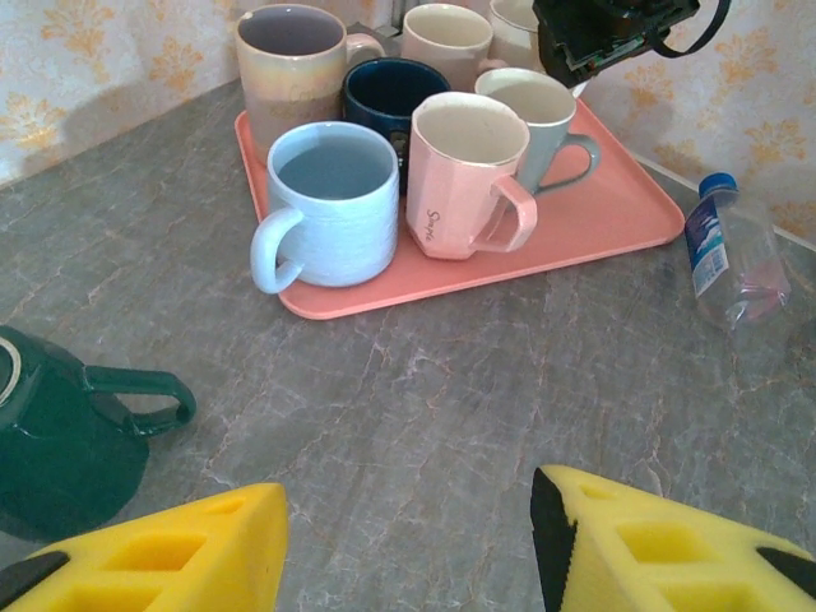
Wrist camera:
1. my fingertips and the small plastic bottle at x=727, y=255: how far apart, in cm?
39.6 cm.
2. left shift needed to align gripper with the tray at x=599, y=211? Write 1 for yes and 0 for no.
0
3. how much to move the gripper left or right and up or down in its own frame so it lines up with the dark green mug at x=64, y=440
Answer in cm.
15.8 cm left and 8.3 cm down.
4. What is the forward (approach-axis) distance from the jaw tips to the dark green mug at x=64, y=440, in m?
0.107 m.
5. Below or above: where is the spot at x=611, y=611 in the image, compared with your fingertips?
Below.
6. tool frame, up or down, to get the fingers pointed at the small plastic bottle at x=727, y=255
Down.
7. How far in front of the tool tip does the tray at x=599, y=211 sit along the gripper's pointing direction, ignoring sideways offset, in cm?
40.4 cm.
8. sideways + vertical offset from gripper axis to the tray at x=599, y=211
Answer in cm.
18.2 cm right and 5.3 cm down.
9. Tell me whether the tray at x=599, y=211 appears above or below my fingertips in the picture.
Above.
